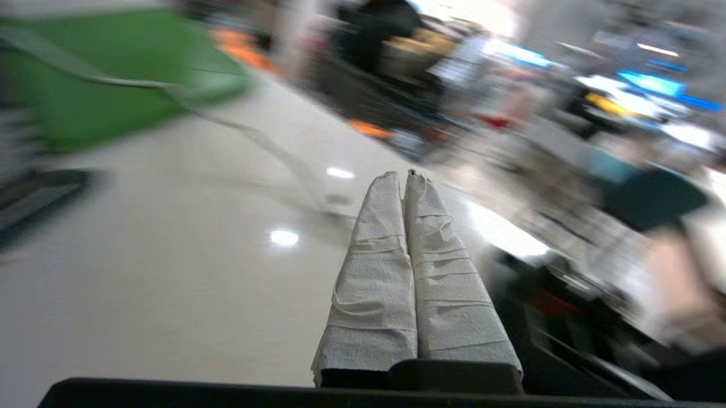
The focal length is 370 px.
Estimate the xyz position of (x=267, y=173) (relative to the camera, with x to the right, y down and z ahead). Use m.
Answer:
(-0.162, -0.055, 0.625)

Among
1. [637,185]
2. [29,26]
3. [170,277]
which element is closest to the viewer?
[170,277]

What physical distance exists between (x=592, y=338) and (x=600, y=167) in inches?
56.13

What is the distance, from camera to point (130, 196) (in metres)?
0.519

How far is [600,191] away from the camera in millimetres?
1639

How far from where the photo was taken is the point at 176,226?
20.11 inches

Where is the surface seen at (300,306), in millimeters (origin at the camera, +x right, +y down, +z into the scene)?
(-84, 137, 499)

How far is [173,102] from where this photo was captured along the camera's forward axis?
0.643 metres

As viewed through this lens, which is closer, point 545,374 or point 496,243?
point 545,374

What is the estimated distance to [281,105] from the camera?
29.28 inches

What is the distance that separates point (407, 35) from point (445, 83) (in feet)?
0.743

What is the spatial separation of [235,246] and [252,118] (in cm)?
28.3

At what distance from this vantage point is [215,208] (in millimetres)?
550

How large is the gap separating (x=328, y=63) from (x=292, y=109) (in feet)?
1.688

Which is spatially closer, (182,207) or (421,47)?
(182,207)

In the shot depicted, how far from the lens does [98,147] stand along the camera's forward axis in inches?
21.68

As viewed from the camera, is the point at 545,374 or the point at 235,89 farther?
the point at 235,89

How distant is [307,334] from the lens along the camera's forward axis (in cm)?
47.8

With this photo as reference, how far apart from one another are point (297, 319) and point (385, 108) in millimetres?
864

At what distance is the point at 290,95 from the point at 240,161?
0.751ft

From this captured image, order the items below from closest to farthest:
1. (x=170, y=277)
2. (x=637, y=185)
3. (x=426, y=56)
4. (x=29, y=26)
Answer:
(x=170, y=277), (x=29, y=26), (x=426, y=56), (x=637, y=185)

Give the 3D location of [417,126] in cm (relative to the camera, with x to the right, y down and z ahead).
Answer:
(17.7, -25.9, 118.7)

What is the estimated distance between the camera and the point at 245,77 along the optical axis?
0.722 metres
